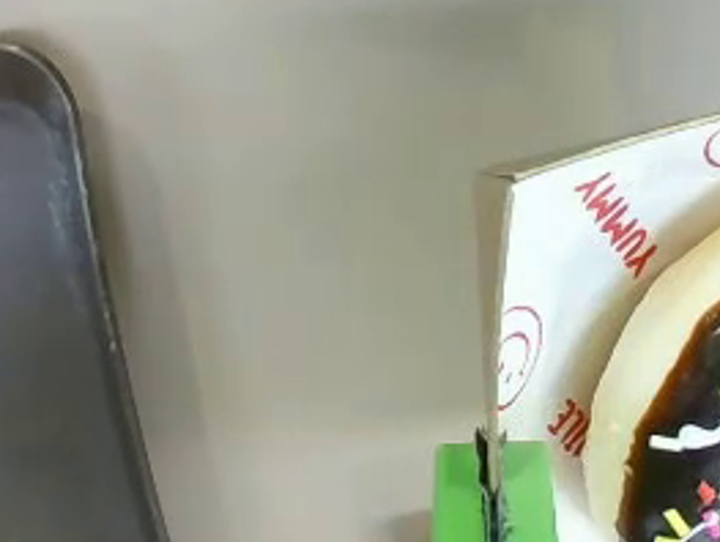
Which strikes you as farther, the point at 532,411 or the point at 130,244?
the point at 130,244

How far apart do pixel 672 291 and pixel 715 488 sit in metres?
0.035

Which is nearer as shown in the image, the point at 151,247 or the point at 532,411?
the point at 532,411

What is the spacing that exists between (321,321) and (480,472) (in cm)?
23.5

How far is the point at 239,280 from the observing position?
14.43 inches

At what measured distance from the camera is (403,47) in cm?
34.8

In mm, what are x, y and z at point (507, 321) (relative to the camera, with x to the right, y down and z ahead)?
(22, 8, 149)

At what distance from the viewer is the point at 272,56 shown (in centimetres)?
34.8

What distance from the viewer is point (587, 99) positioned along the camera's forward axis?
1.153 ft

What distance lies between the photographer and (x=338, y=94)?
13.82 inches

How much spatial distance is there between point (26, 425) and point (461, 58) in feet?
0.716

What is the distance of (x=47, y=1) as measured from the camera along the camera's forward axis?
1.130ft

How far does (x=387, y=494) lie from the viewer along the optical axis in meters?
0.385

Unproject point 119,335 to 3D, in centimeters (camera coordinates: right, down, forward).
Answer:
(-9.2, 2.5, 37.2)

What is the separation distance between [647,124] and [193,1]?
0.172m

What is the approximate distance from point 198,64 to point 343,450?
6.09 inches

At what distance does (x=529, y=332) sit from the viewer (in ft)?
0.498

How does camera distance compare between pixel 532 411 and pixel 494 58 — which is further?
pixel 494 58

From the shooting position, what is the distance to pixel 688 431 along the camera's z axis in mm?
152

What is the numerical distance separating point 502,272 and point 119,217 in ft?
0.801

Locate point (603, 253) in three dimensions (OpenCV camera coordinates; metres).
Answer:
(0.037, -0.003, 0.149)
